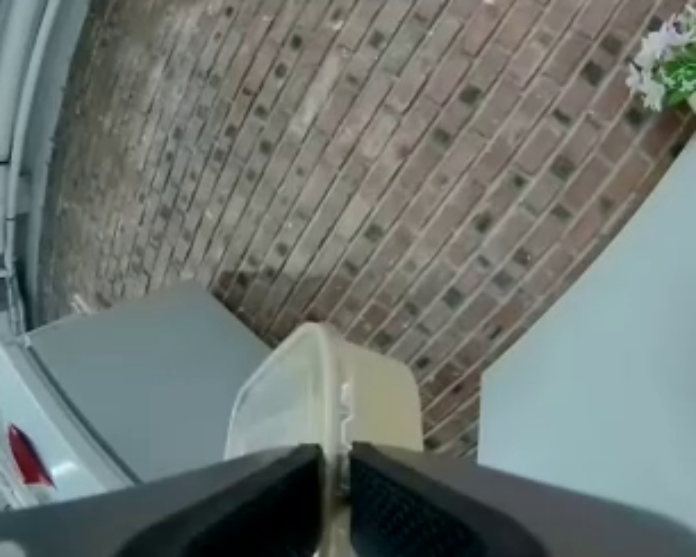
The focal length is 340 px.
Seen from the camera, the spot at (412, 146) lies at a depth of 27.4 inches.
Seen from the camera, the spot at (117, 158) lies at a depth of 39.9 inches.
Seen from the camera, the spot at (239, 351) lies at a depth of 32.4 inches.
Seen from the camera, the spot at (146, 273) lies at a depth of 43.2 inches.
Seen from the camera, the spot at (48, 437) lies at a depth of 17.2 inches.
